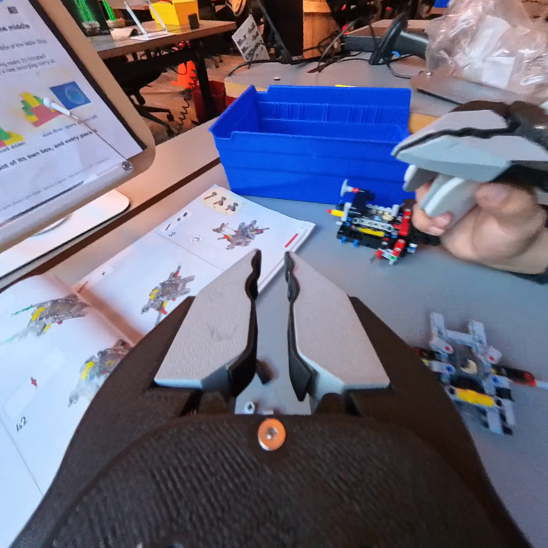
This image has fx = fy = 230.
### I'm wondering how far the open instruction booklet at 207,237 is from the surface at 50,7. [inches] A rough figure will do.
Measured point to point, the surface at 50,7 and the open instruction booklet at 207,237 are 12 inches apart.

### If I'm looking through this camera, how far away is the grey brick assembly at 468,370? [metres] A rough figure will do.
From where the picture was taken, the grey brick assembly at 468,370 is about 0.19 metres away.

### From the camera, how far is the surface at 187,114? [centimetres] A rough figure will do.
Looking through the camera, the surface at 187,114 is about 244 centimetres away.

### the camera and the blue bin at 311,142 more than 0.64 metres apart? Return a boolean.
False

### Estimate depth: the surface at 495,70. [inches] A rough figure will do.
The distance between the lens and the surface at 495,70 is 16 inches.

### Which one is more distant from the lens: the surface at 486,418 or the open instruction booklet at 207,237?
Between the surface at 486,418 and the open instruction booklet at 207,237, the object deeper in the scene is the open instruction booklet at 207,237.

